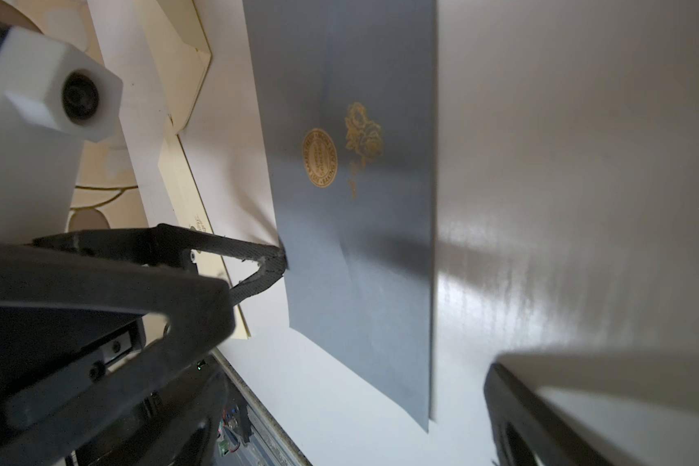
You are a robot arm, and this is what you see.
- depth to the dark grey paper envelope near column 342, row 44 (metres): 0.108
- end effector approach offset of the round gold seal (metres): 0.070
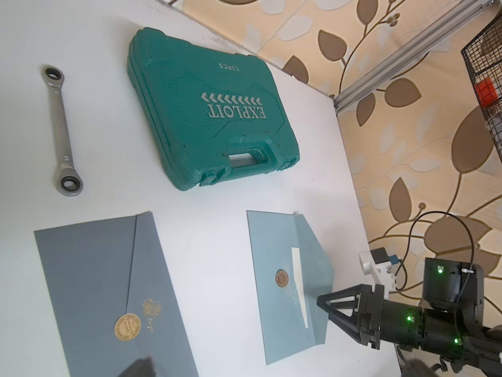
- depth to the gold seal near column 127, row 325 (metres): 0.283
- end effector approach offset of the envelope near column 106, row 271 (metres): 0.168
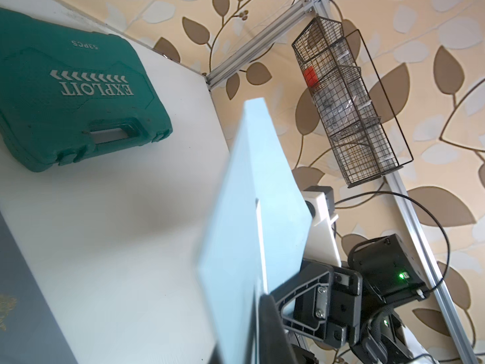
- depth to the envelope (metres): 0.223
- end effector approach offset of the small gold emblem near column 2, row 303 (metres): 0.091
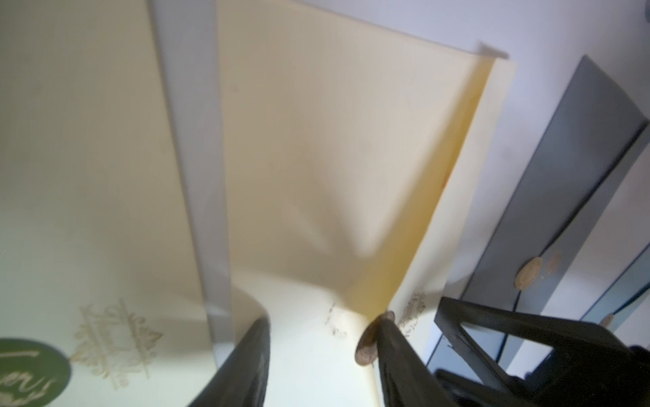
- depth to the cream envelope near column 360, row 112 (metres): 0.078
